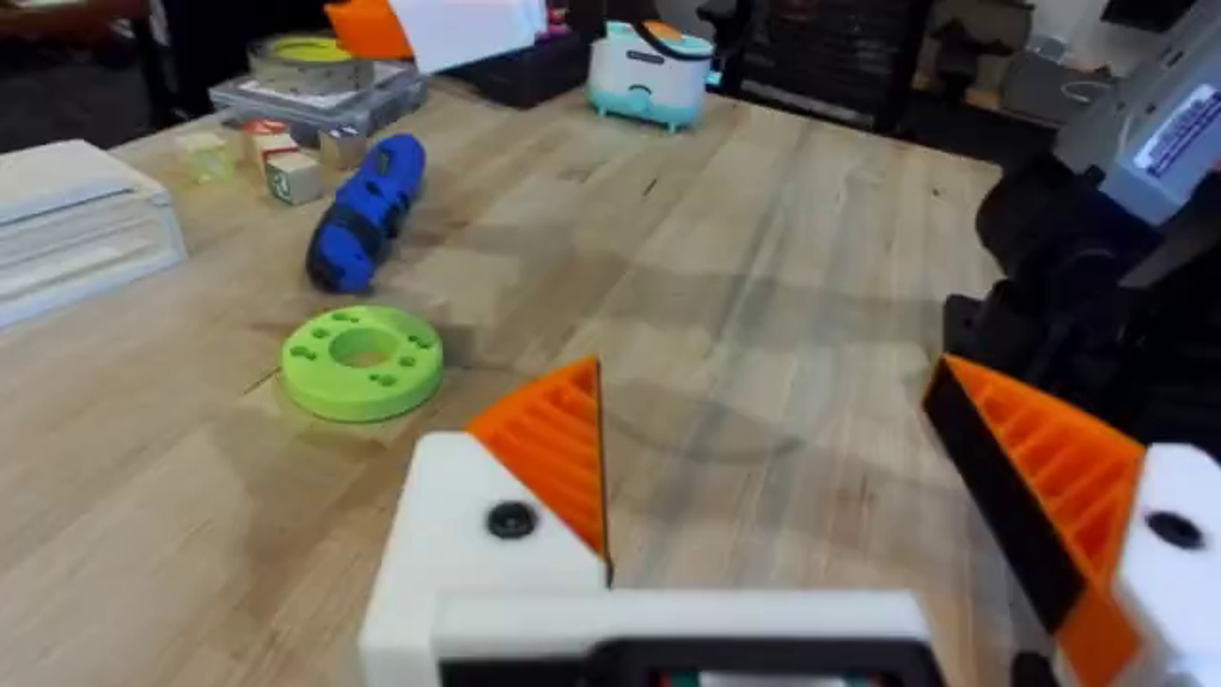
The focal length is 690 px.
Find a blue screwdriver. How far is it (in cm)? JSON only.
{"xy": [369, 207], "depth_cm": 49.5}
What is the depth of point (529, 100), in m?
0.79
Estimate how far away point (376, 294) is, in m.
0.48
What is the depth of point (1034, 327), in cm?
42.7
